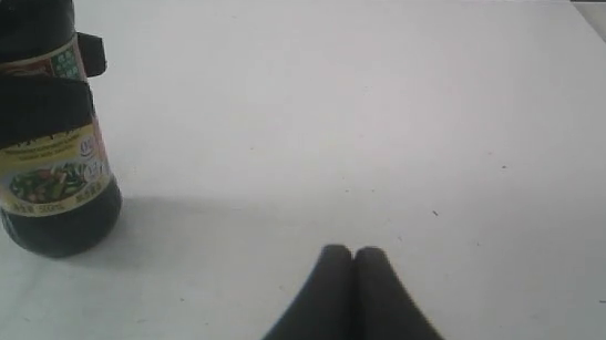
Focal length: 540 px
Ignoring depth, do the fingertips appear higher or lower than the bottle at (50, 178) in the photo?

Lower.

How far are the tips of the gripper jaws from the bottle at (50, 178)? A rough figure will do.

Approx. 10 inches.

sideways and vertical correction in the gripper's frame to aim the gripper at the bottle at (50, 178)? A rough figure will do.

Left: 6 inches / down: 2 inches.

